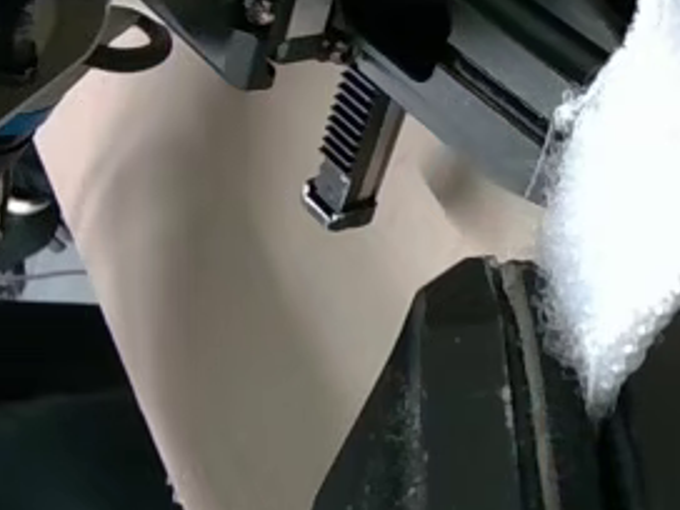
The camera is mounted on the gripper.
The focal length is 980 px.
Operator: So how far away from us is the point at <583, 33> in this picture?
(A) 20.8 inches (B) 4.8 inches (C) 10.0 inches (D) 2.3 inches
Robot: B
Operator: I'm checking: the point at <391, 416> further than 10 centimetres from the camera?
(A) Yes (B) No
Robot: B
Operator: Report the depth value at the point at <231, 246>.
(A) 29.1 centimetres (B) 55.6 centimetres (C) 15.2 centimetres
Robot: A
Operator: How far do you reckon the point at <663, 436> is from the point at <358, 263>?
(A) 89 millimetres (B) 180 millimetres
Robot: B
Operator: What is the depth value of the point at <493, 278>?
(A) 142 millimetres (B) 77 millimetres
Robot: B
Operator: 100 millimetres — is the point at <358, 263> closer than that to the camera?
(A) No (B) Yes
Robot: A
